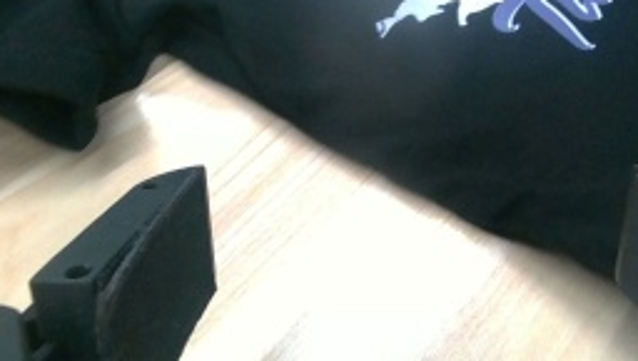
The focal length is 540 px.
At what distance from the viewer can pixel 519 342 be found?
12.7 cm

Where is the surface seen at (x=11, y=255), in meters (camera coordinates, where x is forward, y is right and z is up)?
(0.151, -0.082, -0.020)

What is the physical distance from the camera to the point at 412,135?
0.158 m

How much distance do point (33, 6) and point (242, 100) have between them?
0.080 meters

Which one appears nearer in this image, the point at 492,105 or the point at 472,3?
the point at 492,105

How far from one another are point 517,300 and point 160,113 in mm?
121

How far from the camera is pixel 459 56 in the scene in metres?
0.181

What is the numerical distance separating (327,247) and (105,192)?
0.219 feet

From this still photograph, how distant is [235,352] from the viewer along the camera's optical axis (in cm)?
13.1

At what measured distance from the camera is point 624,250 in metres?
0.092

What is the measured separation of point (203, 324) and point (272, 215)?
0.034m

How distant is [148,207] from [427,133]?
9.7 cm

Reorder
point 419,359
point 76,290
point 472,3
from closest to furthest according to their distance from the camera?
point 76,290 → point 419,359 → point 472,3

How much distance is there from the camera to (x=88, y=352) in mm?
67

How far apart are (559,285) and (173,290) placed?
0.098 meters

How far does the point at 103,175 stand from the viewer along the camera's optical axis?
165mm

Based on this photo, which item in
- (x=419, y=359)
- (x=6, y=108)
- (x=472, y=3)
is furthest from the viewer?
(x=472, y=3)

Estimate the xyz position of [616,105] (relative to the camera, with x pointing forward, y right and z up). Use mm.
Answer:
(164, 95, 24)

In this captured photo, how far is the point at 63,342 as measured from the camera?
2.65 inches

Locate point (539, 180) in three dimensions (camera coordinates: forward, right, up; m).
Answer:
(0.149, 0.062, 0.000)

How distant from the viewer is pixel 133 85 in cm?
18.5

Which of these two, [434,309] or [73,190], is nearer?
[434,309]

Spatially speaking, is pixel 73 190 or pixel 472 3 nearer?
pixel 73 190
